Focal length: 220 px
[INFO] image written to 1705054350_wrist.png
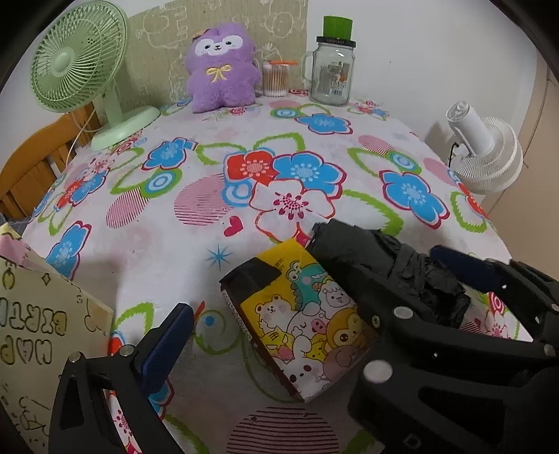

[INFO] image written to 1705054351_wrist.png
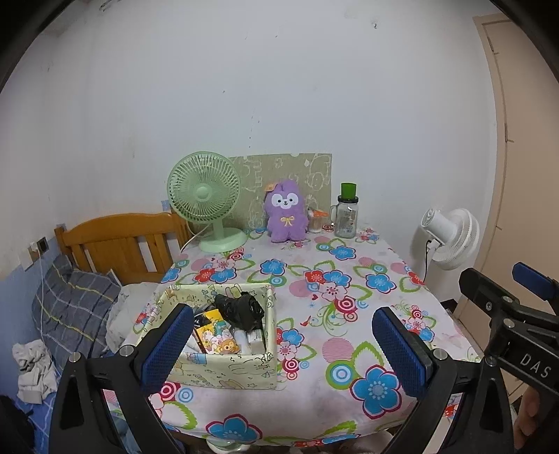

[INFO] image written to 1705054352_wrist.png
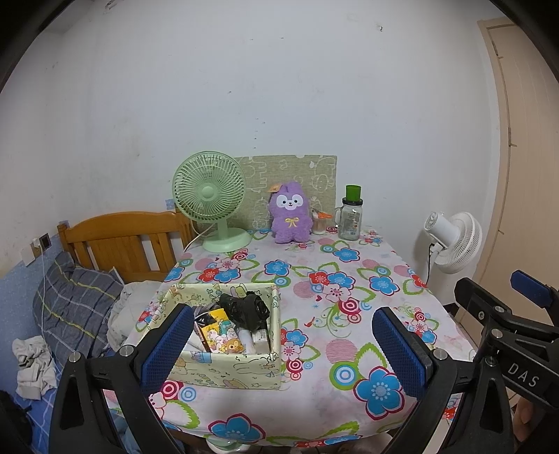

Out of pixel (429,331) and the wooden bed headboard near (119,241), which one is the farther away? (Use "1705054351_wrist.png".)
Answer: The wooden bed headboard near (119,241)
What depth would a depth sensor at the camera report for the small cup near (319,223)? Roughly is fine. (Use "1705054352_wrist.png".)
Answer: 766 millimetres
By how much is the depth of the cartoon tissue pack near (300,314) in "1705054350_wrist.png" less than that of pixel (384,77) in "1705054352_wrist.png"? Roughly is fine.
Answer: 494 millimetres
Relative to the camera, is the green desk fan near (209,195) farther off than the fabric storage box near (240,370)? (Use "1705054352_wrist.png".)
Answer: Yep
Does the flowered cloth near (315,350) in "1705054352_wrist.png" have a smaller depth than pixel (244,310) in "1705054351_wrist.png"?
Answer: Nope
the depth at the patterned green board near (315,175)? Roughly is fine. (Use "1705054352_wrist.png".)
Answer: 775 millimetres
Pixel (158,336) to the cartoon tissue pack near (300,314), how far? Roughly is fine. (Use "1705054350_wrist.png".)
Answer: 65 millimetres
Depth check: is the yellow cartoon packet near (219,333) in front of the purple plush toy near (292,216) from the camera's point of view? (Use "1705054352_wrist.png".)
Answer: Yep
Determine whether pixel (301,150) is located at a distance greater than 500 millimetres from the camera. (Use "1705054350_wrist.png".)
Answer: Nope
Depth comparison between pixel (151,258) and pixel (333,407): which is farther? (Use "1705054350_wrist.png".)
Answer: Pixel (151,258)
